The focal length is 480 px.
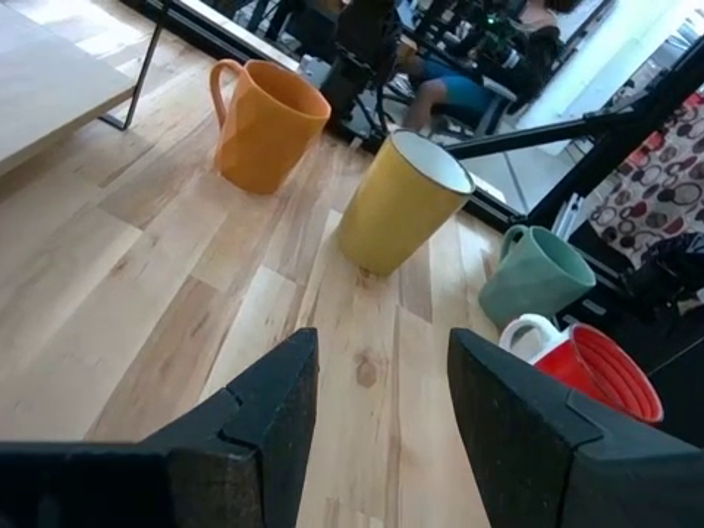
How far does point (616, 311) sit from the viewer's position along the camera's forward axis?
813 mm

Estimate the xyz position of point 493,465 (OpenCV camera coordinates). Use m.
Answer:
(0.025, 0.035, 0.082)

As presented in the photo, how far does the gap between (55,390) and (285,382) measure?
221 millimetres

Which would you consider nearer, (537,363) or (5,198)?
(5,198)

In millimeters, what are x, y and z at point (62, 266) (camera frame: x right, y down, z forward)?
(-182, 1, 294)

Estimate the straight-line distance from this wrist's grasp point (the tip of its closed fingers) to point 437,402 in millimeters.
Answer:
305

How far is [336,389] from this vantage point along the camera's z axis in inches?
13.56

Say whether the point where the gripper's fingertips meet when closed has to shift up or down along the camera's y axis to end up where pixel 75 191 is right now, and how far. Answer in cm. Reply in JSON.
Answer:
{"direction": "up", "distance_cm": 7.3}

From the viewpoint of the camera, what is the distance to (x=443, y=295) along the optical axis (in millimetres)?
525

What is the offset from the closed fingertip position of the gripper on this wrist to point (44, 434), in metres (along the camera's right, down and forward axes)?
(-0.157, 0.062, 0.115)

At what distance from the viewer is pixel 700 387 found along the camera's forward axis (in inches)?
89.32

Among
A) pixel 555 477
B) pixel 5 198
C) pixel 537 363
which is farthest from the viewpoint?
pixel 537 363

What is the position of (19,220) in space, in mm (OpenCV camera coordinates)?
(-214, -28, 300)

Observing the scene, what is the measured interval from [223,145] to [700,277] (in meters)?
0.76

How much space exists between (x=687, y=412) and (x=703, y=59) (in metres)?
2.30

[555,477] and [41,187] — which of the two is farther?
[41,187]

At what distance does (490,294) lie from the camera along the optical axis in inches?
21.31

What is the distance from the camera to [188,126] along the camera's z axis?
490mm

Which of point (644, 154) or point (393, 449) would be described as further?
point (644, 154)

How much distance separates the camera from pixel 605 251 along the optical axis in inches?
118.90

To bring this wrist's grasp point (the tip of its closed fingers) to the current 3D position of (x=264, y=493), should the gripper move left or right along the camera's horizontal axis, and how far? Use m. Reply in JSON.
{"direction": "left", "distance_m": 0.020}

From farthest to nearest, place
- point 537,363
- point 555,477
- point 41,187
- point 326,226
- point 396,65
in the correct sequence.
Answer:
point 396,65
point 326,226
point 537,363
point 41,187
point 555,477

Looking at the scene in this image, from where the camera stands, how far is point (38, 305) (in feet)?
0.88

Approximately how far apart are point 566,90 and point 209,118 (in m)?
4.55

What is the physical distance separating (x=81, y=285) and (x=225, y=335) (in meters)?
0.10

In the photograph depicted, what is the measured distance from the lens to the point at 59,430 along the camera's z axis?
229 mm

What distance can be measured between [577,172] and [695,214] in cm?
232.6
